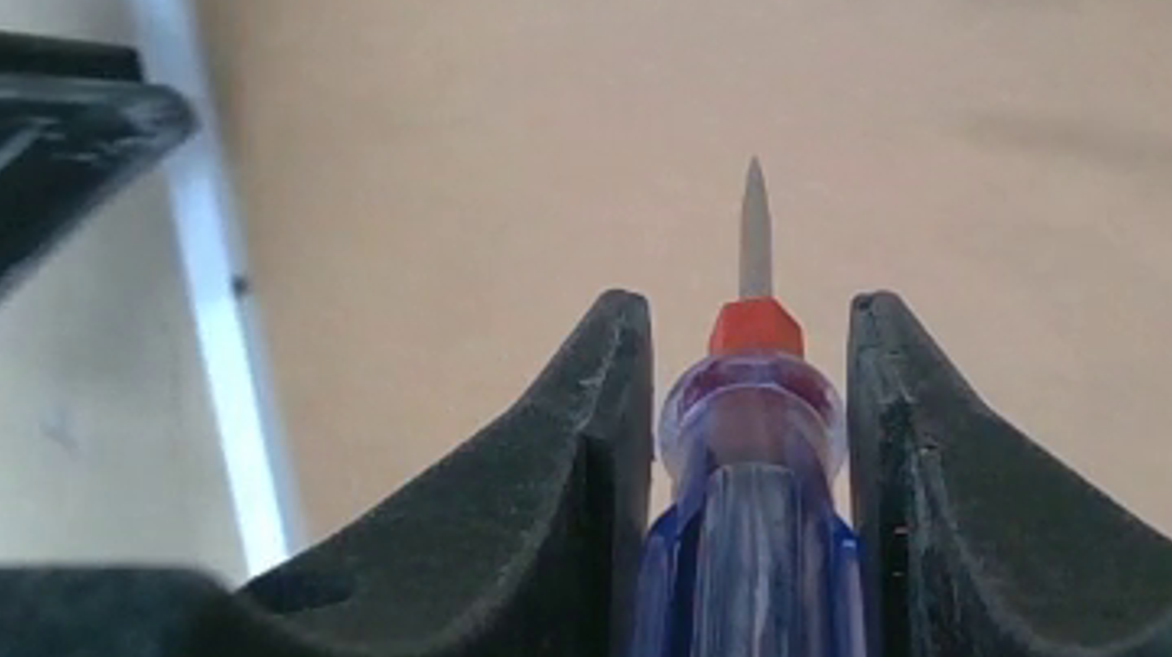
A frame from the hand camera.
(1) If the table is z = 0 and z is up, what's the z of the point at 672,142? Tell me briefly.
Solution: Its height is 0.000 m.
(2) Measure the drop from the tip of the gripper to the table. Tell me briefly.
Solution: I'd estimate 0.135 m.
